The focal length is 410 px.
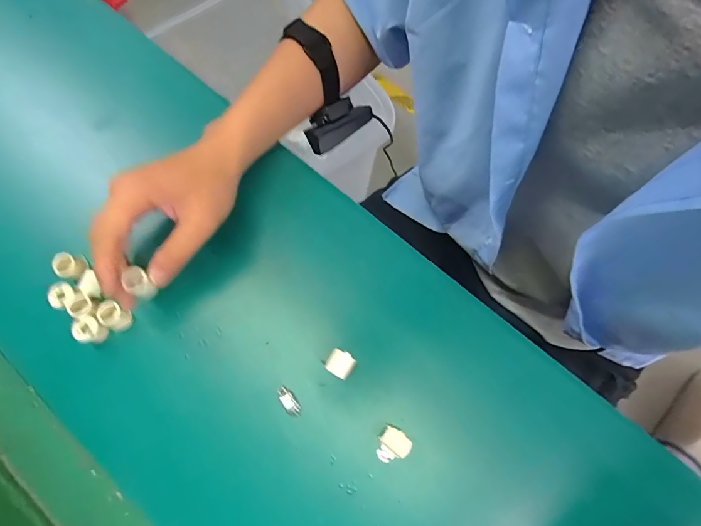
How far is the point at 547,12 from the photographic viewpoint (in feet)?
0.740

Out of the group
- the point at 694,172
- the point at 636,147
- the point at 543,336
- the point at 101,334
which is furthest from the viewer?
the point at 543,336

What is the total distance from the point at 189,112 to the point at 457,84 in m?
0.691

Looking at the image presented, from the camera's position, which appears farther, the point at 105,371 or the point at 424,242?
the point at 424,242

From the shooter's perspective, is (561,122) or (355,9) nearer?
(561,122)

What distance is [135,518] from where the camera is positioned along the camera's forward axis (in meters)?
0.318

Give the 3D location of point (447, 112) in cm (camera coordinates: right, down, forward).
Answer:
(8.1, -12.6, 34.4)

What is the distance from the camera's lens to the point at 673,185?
20.1 centimetres

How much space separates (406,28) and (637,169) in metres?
0.194

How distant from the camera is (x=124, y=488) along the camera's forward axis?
325 mm

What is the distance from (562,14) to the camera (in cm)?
22.1

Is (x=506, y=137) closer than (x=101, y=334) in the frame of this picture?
Yes

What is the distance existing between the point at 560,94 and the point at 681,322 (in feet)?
0.554

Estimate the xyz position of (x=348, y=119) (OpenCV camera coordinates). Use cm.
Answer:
(-0.2, -14.7, 42.2)

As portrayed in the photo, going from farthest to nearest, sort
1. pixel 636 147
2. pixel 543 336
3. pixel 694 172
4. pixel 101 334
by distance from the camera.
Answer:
pixel 543 336
pixel 101 334
pixel 636 147
pixel 694 172

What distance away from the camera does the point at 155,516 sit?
0.322 meters

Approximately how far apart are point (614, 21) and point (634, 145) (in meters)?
0.070

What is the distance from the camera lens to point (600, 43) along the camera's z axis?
0.218 meters

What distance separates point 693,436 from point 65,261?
3.714 ft

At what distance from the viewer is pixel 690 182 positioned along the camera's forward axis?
192 mm

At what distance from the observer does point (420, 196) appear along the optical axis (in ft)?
1.821

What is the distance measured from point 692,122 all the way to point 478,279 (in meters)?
0.313

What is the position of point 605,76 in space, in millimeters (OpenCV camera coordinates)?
(139, -101, 223)
